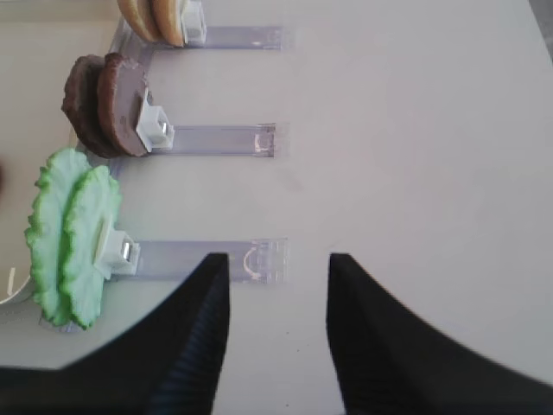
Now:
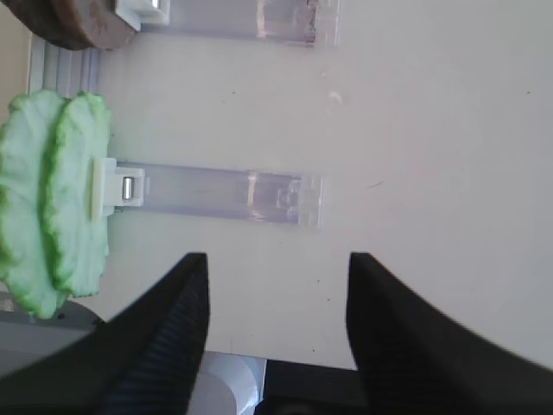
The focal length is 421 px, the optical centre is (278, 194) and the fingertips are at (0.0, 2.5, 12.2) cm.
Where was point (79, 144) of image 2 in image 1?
[98, 194]
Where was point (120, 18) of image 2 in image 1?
[138, 136]
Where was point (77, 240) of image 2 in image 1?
[79, 271]
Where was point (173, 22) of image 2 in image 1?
[175, 148]
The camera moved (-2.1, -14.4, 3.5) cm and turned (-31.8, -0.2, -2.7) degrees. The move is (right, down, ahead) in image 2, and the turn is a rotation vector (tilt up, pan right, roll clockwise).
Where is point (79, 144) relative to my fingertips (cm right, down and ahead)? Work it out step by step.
Same point in image 1: (98, 194)
Lens distortion: small
Corrected for the turn = (98, 194) rotated by (31.8, 0.2, 2.7) degrees = (73, -78)
Shift in y = -78 − 144 = -222 px
Pixels from centre = -78 − 194 = -272 px
Depth = (focal length × move down − pixels from centre × move ahead) / shift = (421 × (-14.4) − (-272) × 3.5) / (-222) = (-6062.4 − (-952)) / (-222) = -5110.4 / (-222) = 23.0 cm
Right of the camera = (x − centre x) × depth / focal length = (79 − 278) × 23.0 / 421 = -10.9 cm
Down from the camera = (y − centre y) × depth / focal length = (144 − 194) × 23.0 / 421 = -2.7 cm
Offset = (right, down, depth) − fingertips = (-10.9, -2.7, 23.0) − (0.0, 2.5, 12.2) = (-10.9, -5.2, 10.8) cm
If I closed now, would that point be between the fingertips? no
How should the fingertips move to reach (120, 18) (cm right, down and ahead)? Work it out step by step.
Same point in image 1: (138, 136)
Lens distortion: small
Corrected for the turn = (138, 136) rotated by (31.8, 0.2, 2.7) degrees = (109, -164)
Shift in y = -164 − 18 = -182 px
Pixels from centre = -164 − 194 = -358 px
Depth = (focal length × move down − pixels from centre × move ahead) / shift = (421 × (-14.4) − (-358) × 3.5) / (-182) = (-6062.4 − (-1253)) / (-182) = -4809.4 / (-182) = 26.4 cm
Right of the camera ≈ -9.8 cm
Down from the camera ≈ -10.9 cm
Offset = (right, down, depth) − fingertips = (-9.8, -10.9, 26.4) − (0.0, 2.5, 12.2) = (-9.8, -13.4, 14.2) cm
If I closed now, would that point be between the fingertips? no
